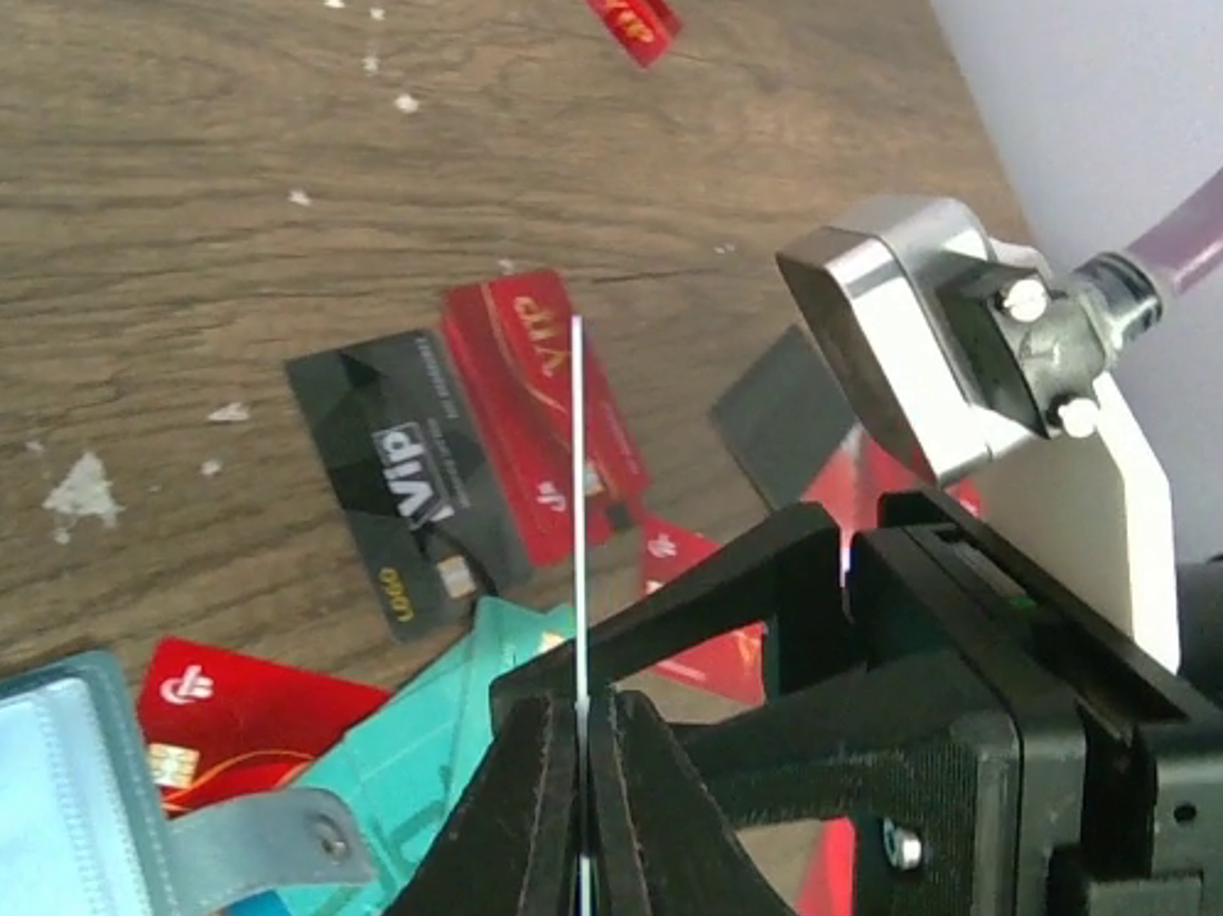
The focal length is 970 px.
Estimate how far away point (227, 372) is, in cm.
26.0
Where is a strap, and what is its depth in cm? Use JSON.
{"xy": [241, 846], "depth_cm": 21.6}
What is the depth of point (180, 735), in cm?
22.1
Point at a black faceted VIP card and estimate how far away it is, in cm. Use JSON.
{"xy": [396, 433], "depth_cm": 28.6}
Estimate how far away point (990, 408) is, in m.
0.143
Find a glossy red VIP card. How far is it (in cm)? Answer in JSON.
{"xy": [236, 723], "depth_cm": 23.0}
